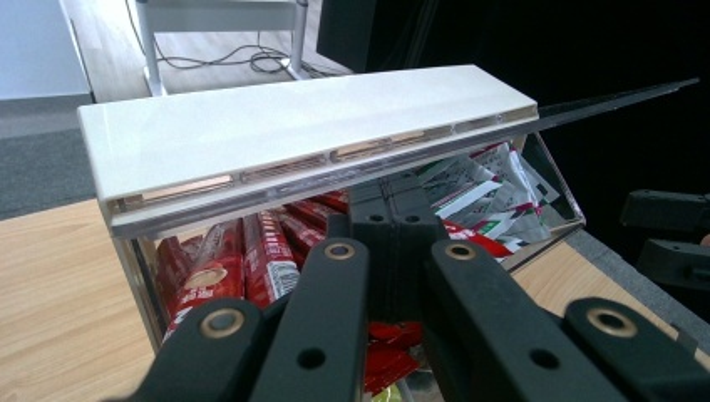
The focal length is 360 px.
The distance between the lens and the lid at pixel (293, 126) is 0.177 m.
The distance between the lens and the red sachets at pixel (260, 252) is 0.158 m.
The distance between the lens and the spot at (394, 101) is 0.219 m.
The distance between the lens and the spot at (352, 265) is 0.073 m.
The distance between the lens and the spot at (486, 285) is 0.066 m.
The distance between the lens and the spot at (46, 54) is 1.368 m.
